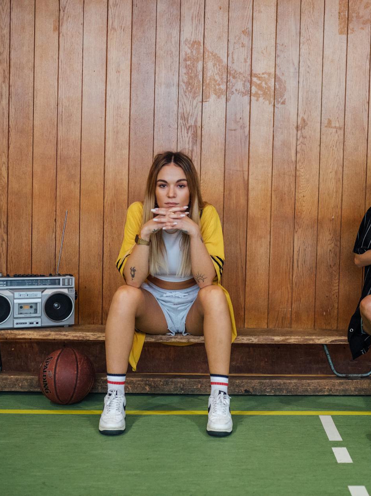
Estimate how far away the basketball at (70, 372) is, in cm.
257.8
